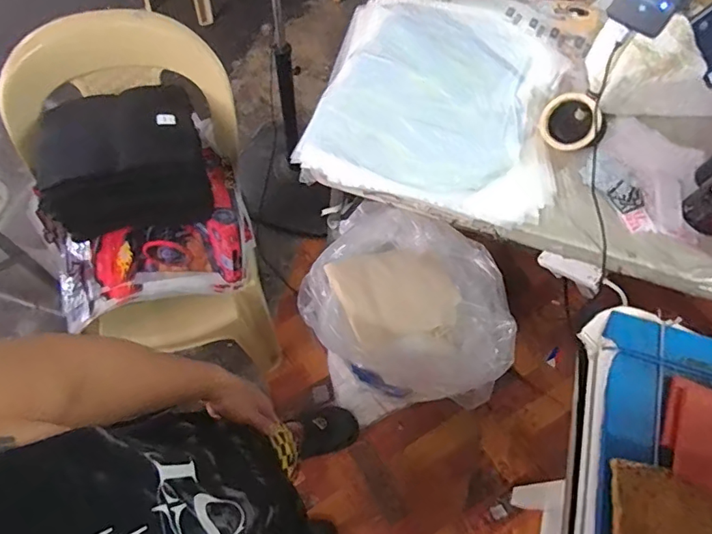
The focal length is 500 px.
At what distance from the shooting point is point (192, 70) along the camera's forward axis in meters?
1.02

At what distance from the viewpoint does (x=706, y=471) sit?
48.4 centimetres

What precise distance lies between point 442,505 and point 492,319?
594 mm

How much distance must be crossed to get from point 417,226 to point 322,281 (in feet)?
0.90

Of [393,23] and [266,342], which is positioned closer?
[393,23]

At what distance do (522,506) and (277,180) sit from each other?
4.020 ft

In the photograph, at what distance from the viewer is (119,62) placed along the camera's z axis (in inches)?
39.06

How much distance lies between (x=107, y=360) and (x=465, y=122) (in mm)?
728

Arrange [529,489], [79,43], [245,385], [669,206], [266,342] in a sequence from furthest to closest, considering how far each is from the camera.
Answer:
[266,342], [529,489], [79,43], [669,206], [245,385]

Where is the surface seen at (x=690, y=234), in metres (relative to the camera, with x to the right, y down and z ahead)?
(0.570, -0.056, 0.876)

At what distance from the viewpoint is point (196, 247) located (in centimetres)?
103.1

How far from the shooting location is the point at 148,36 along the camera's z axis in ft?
3.23

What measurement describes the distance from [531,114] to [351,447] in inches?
38.46

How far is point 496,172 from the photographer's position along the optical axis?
0.87 metres

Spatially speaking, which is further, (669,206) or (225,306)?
(225,306)

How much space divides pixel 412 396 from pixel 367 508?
1.120ft

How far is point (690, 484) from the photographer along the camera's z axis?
0.48m

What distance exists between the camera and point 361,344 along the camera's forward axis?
1050mm

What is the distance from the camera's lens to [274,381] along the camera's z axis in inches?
58.37

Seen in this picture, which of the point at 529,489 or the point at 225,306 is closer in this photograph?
the point at 225,306

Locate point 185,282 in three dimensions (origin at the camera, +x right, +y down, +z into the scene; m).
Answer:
(-0.345, 0.031, 0.994)

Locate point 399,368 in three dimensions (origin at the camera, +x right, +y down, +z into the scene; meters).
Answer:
(0.098, 0.230, 1.135)

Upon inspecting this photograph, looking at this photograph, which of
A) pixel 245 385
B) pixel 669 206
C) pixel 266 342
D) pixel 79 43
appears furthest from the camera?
pixel 266 342
